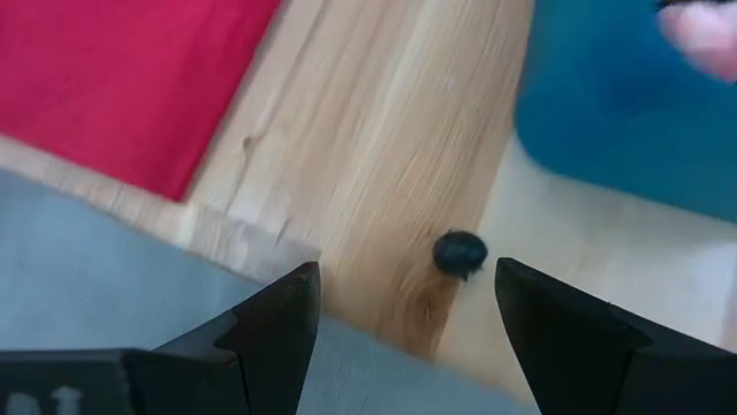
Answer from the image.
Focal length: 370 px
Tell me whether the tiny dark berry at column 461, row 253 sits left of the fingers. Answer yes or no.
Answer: no
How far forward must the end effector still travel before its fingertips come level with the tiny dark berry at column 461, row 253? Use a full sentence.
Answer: The fingertips would come level with the tiny dark berry at column 461, row 253 after a forward move of 0.7 cm.
